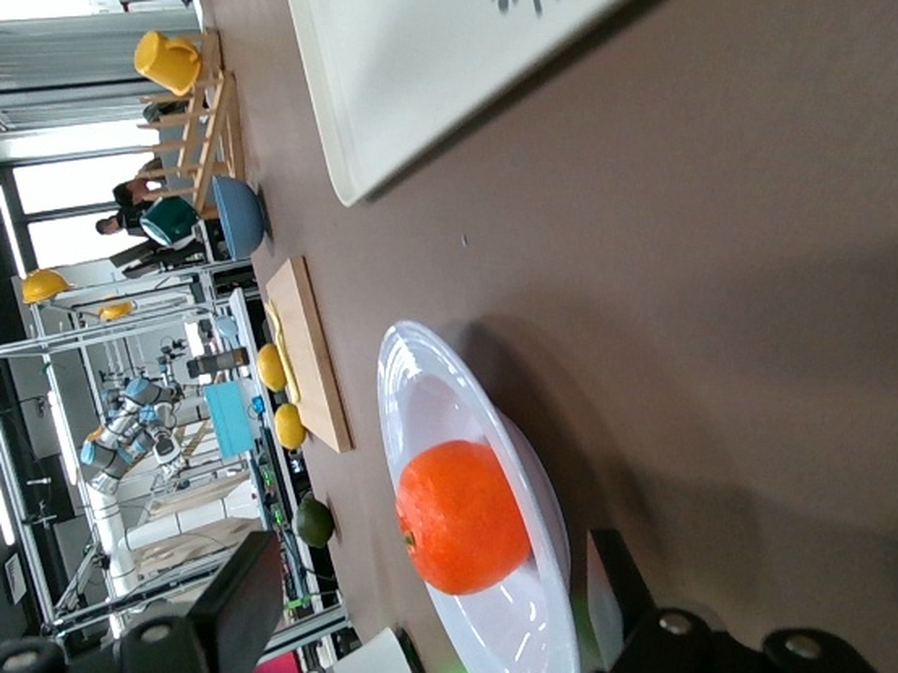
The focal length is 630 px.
With respect to the fingertips, the plate at (x=513, y=631) shows up on the right side of the frame.
The way the plate at (x=513, y=631) must go, vertically in the frame, to land at the orange at (x=462, y=526) is up.
